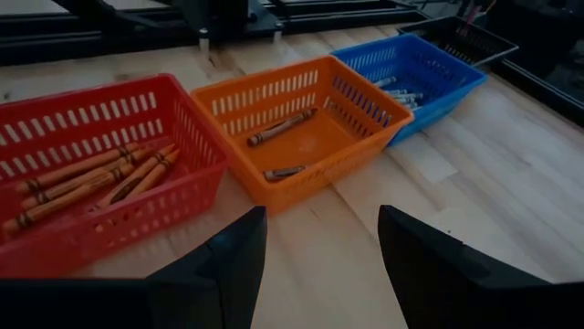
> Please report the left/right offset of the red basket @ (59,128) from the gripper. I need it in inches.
About 7.2 inches to the left, I think.
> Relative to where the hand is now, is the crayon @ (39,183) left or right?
Should be left.
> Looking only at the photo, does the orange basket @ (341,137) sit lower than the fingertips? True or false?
False.
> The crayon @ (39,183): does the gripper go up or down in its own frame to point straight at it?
For pointing at the crayon @ (39,183), the required vertical shift in the gripper frame is down.
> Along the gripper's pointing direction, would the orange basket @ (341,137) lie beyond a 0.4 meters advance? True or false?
false
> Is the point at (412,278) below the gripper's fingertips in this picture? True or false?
True.
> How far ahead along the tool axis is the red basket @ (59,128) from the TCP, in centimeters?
11.3 centimeters forward.
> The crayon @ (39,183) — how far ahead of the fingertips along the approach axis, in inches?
Something like 3.8 inches.
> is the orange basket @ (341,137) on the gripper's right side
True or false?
true
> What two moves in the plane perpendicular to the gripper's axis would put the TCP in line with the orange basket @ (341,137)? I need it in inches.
Move the gripper 1.5 inches to the right and 1.0 inches down.
